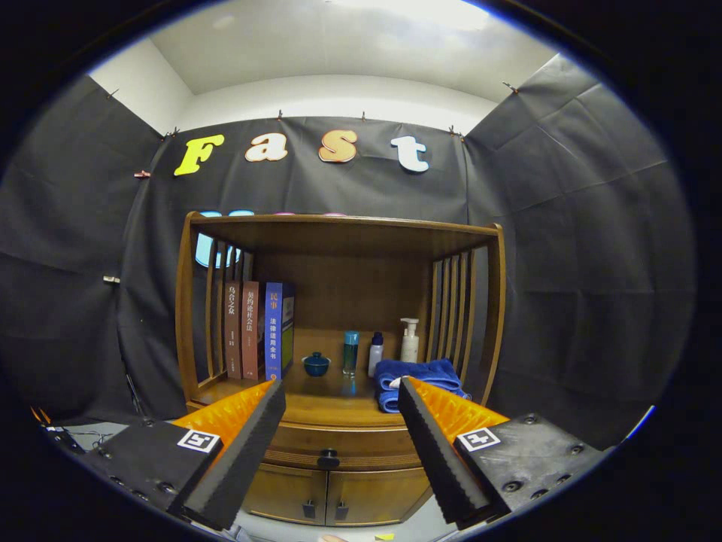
Depth comparison of the small dark knob at (x=328, y=455) and the small blue lidded pot at (x=316, y=364): the farther is the small blue lidded pot.
Of the countertop at (x=329, y=402) and the spot at pixel (x=289, y=163), nearest the camera position is the countertop at (x=329, y=402).
The scene depth at the white bottle at (x=375, y=354) is 23.6 in.
From the viewpoint of this photo, the pump bottle at (x=410, y=340) is 23.5 in away.
The pump bottle at (x=410, y=340) lies at a distance from the small dark knob at (x=328, y=455) of about 14.9 in.
The depth of the folded blue towel at (x=418, y=371) is 19.1 in.
The range from the camera to the spot at pixel (x=288, y=248) is 23.6 in.
